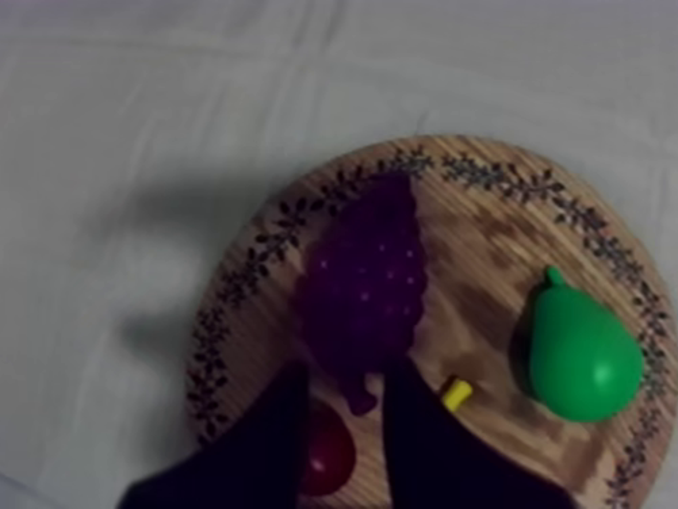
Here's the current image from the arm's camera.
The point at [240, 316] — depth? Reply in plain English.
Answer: Judging by eye, the point at [240, 316] is 0.303 metres from the camera.
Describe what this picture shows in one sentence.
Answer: A dark gripper reaches over a round wood-patterned plate with a leafy border, which holds a purple bunch of toy grapes, a green toy pear, a round red object and a small yellow piece, all on a pale cloth.
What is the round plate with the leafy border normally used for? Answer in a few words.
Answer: Serving or holding food
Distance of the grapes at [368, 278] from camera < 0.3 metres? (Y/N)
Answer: Y.
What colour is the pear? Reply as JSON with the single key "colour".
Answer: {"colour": "green"}
